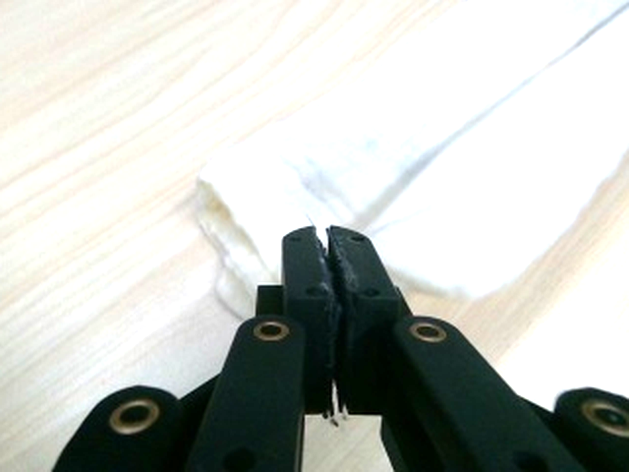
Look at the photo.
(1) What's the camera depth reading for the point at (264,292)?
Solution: about 0.092 meters
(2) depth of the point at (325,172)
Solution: about 0.178 meters
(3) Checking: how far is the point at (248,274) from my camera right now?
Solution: about 0.161 meters
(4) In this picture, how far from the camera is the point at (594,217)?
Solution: about 0.176 meters
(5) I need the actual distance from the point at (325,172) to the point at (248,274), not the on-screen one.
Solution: about 0.054 meters
